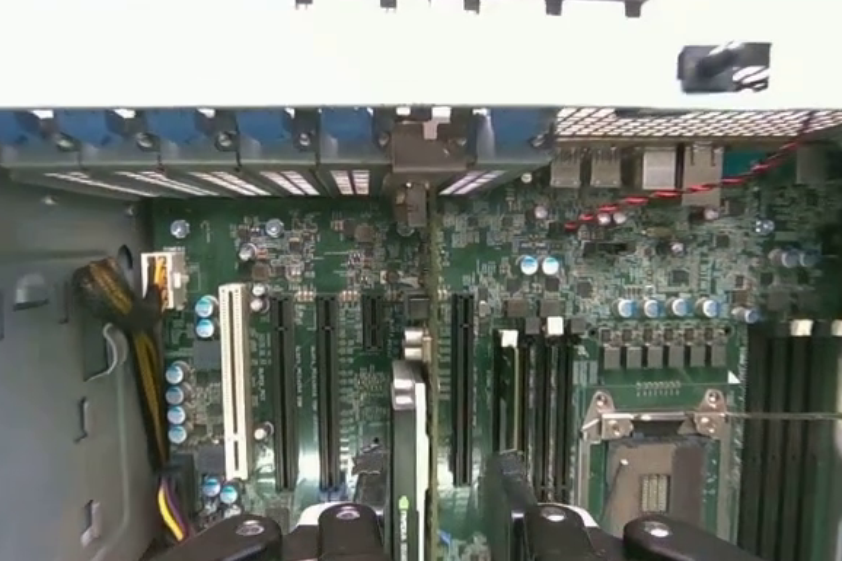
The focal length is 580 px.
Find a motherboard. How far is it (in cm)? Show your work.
Position in the image: (579, 347)
Edge pixels: (168, 420), (746, 376)
Size in pixels = √((746 - 168)² + (420 - 376)²) = 580 px
Real size ≈ 27.1 cm
Distance from the camera = focal length × real size / size in pixels = 580 × 27.1 / 580 = 27.1 cm
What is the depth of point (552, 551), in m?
0.092
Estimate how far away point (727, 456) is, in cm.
27.7
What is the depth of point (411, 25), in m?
0.107
